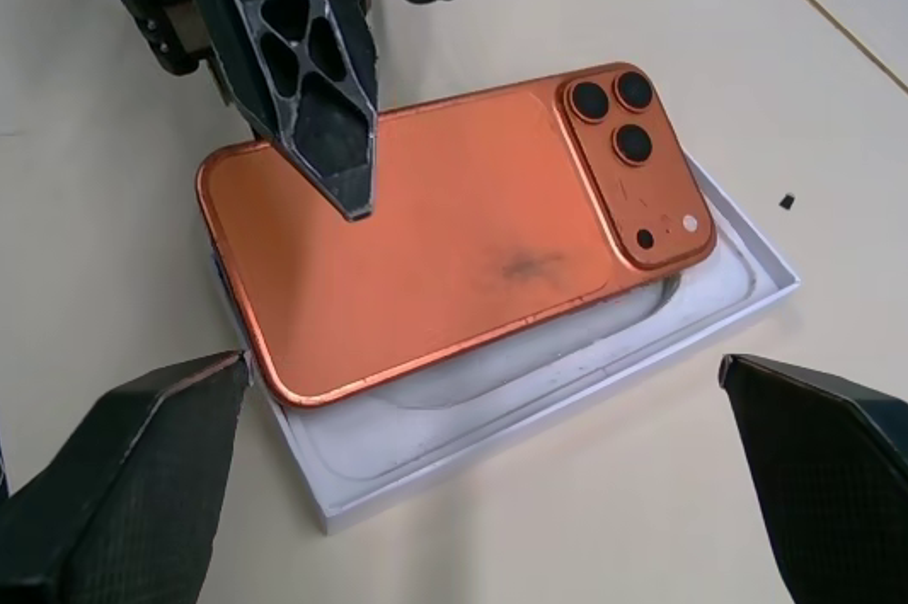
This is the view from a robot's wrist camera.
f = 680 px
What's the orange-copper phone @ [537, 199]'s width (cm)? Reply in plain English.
The width across the orange-copper phone @ [537, 199] works out to 7.1 cm.

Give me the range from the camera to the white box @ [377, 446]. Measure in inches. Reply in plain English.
From where the picture was taken, the white box @ [377, 446] is about 7.5 in away.

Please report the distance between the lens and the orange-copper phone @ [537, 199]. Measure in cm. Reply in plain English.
Measured from the camera, the orange-copper phone @ [537, 199] is 20.0 cm away.

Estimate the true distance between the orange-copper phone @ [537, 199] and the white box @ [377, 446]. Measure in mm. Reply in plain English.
The white box @ [377, 446] lies at a distance from the orange-copper phone @ [537, 199] of about 86 mm.

